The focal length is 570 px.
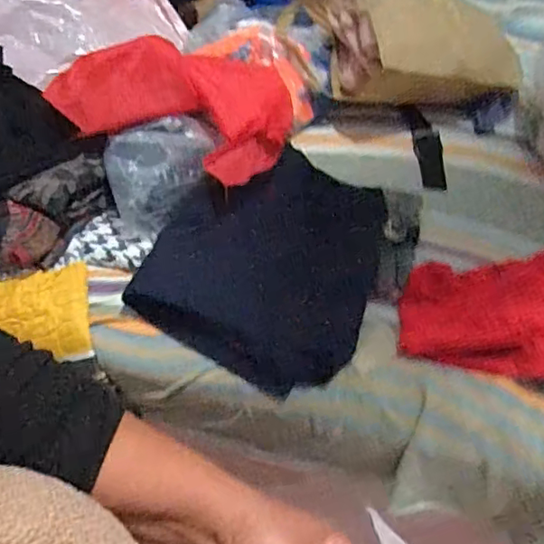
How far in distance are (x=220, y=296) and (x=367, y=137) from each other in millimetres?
471

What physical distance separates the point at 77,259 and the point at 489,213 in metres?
0.64

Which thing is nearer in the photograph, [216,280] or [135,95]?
[216,280]

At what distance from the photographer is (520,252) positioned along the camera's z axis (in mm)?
841

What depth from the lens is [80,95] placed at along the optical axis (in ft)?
2.86

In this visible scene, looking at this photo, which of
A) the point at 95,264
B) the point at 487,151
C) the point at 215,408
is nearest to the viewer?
the point at 215,408

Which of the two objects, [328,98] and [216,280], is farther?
[328,98]

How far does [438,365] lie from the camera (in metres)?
0.69

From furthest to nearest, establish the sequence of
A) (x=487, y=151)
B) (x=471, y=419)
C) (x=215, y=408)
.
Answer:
1. (x=487, y=151)
2. (x=215, y=408)
3. (x=471, y=419)

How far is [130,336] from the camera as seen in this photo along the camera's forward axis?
2.510 ft

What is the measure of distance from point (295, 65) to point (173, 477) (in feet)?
2.73

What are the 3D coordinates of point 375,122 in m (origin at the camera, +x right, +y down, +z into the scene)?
(0.191, -0.276, 1.044)

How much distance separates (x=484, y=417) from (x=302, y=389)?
21.8cm

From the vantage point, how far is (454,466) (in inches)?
27.19

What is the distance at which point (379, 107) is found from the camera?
3.412 feet

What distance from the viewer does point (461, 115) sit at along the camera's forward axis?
3.456 feet

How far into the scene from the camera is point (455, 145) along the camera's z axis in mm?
1030

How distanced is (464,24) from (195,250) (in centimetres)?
70.5

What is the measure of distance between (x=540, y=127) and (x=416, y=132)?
0.691 ft

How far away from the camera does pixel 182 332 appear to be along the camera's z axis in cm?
76.4

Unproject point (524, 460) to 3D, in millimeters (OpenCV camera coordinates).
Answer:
(291, 217, 654)

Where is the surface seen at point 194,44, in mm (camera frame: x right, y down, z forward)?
(-142, -417, 1037)

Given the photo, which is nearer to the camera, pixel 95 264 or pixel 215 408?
pixel 215 408
